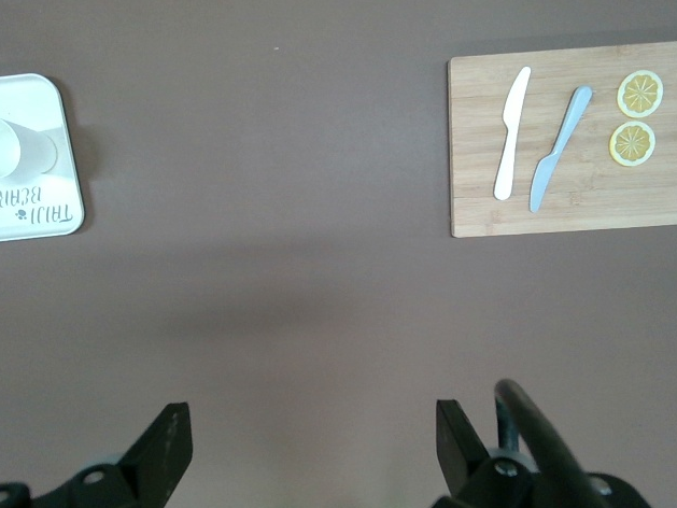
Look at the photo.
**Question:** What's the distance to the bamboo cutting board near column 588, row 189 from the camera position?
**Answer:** 57.2 cm

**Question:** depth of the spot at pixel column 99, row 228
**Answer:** 60.6 cm

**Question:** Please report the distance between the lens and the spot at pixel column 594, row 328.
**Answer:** 61.3 cm

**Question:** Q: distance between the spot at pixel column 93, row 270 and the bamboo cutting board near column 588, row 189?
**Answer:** 72.2 cm

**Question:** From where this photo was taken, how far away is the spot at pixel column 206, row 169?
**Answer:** 58.8 cm

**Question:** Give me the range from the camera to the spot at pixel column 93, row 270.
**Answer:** 61.6 cm

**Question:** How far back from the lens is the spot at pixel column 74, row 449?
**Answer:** 66.5 cm

